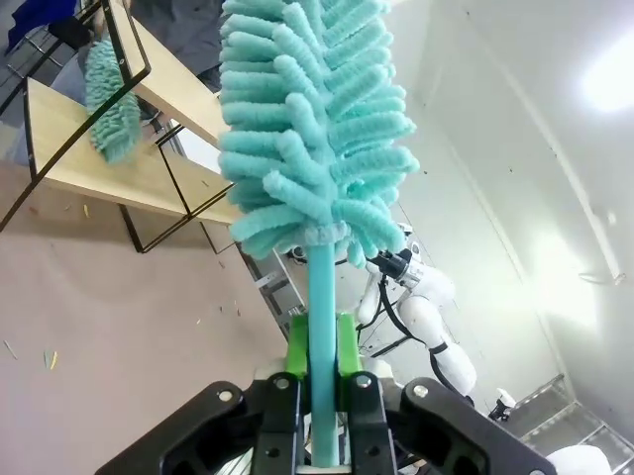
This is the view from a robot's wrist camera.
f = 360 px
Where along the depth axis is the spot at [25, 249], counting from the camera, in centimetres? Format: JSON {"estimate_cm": 44.3}
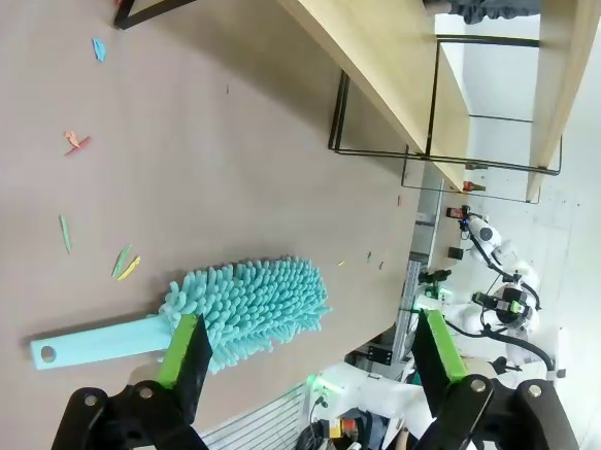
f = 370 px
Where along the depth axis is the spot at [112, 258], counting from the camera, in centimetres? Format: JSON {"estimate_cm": 30.8}
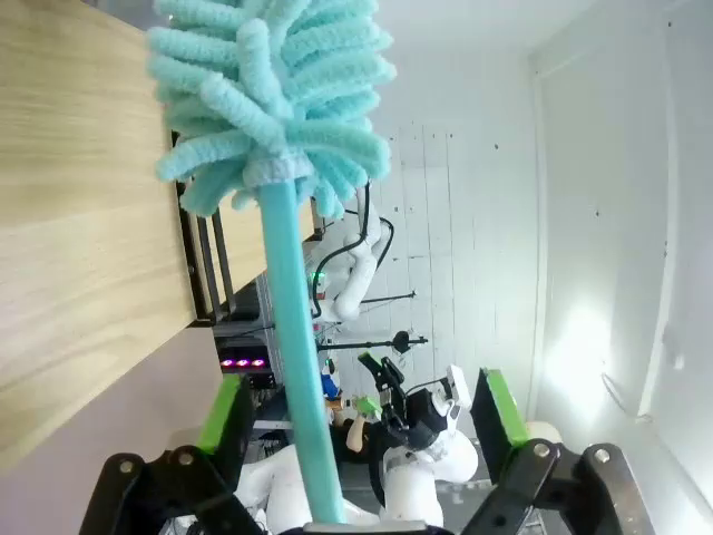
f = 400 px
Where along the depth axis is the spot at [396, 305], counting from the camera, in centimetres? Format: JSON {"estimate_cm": 336.3}
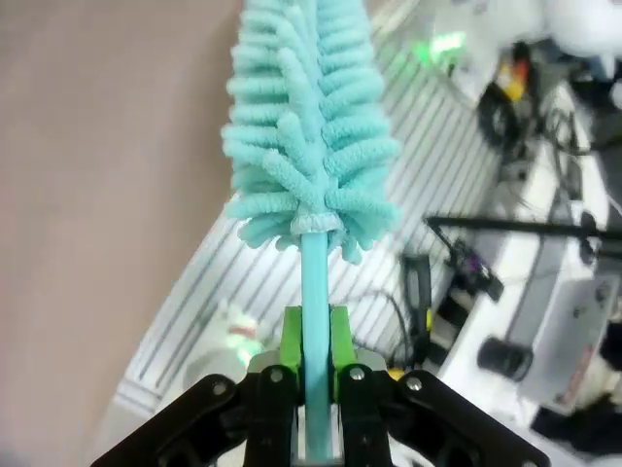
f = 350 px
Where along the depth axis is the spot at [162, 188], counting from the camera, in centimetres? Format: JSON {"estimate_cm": 34.9}
